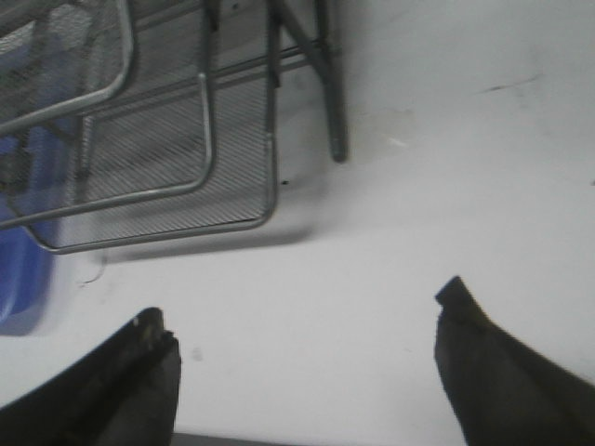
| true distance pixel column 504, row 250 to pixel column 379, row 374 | 4.0 inches |
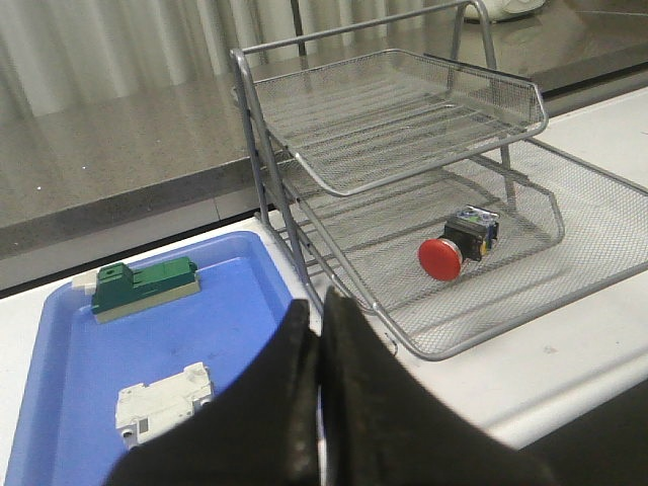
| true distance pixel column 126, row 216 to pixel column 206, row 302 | 7.8 inches |
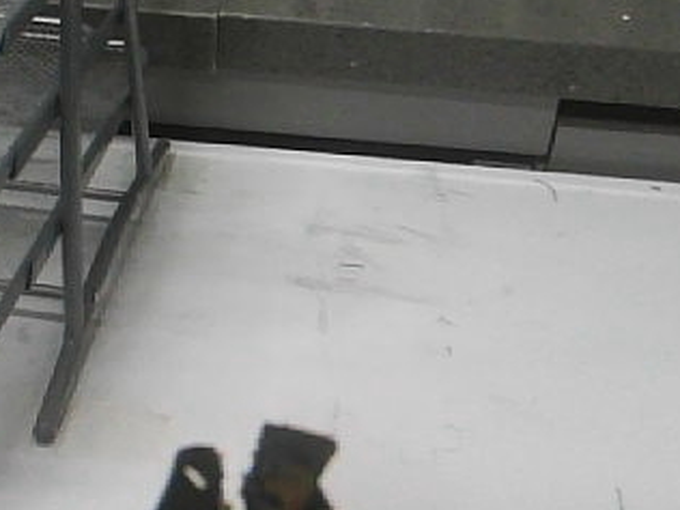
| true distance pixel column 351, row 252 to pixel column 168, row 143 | 6.2 inches |
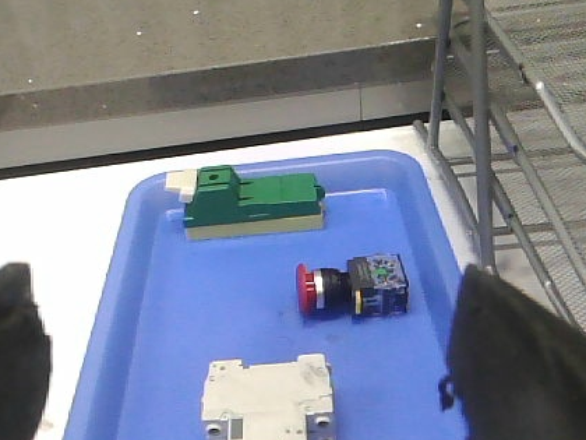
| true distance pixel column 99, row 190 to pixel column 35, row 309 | 23.4 inches |
